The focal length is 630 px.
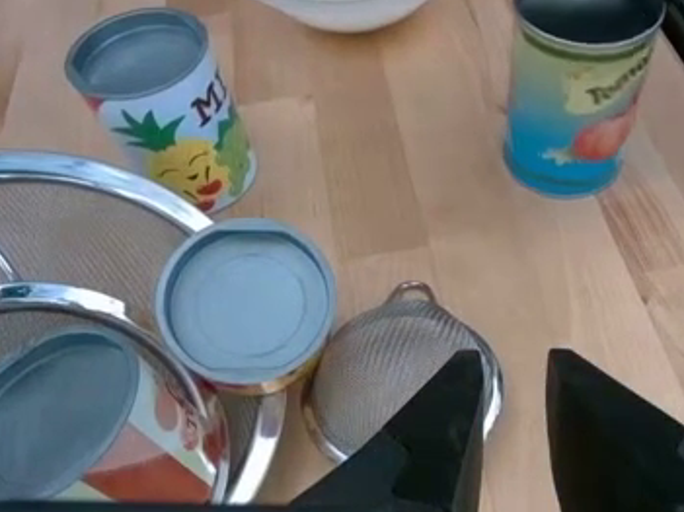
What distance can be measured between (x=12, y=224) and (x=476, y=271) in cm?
20.1

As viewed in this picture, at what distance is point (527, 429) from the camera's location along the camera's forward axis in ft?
0.851

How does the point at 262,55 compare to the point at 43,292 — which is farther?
the point at 262,55

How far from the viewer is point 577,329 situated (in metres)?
0.282

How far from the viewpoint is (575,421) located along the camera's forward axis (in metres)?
0.081

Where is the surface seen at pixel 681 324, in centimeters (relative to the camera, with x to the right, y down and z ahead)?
(15.9, 3.2, 27.5)

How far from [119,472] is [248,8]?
361 mm

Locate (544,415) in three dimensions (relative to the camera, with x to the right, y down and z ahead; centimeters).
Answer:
(8.7, 6.9, 26.1)

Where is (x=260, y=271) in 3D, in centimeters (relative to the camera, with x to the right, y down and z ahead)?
(-3.0, 0.6, 25.4)

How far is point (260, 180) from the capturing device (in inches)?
14.48

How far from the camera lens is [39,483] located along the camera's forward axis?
0.649 feet

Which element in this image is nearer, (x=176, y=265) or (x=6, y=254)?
(x=176, y=265)

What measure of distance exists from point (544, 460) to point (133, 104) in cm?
23.5

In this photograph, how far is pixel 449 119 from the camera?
0.375 meters

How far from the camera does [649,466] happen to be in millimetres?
61

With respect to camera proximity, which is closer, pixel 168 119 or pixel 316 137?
pixel 168 119

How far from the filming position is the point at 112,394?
0.214 meters

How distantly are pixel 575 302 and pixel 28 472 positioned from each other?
0.739ft

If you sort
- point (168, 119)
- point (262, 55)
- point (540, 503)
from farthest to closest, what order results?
point (262, 55) > point (168, 119) > point (540, 503)

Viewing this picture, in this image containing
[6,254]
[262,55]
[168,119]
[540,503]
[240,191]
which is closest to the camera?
[540,503]

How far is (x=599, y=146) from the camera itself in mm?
304

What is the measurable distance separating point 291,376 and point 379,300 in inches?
3.22

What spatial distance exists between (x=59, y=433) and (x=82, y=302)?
6.4 centimetres
